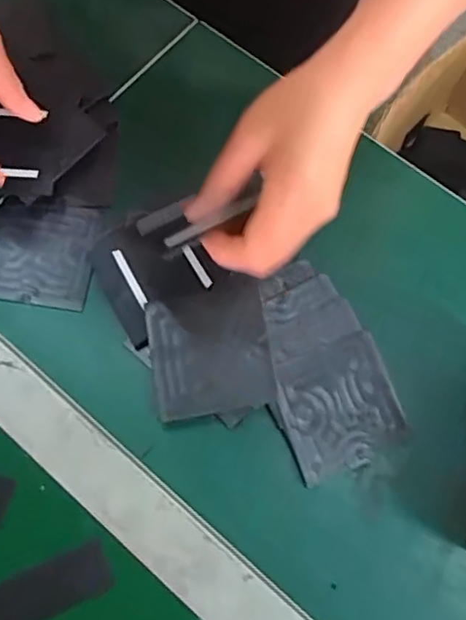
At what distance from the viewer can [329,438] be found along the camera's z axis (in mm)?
379

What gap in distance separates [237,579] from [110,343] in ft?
0.567

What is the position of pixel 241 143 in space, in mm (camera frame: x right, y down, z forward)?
(4, -91, 298)

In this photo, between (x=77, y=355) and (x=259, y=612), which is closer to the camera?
(x=259, y=612)

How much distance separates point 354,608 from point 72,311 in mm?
266

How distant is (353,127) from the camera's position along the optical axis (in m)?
0.305

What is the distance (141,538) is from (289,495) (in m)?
0.096

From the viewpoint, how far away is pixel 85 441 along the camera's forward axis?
0.386 metres

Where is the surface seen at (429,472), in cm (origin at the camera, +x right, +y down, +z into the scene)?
(13.2, 10.7, 38.4)

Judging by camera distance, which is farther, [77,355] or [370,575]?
[77,355]

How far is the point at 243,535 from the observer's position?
37.2 centimetres

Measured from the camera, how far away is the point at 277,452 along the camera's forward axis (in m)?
0.381

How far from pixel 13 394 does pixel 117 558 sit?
12.6 cm

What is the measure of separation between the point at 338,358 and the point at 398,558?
129 millimetres

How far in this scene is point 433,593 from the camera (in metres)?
0.363

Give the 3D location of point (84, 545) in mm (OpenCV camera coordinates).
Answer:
(-94, 148, 378)

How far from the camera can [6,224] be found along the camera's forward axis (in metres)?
0.429

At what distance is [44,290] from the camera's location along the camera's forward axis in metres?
0.408

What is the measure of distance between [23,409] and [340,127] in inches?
10.84

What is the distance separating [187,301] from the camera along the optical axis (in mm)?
393
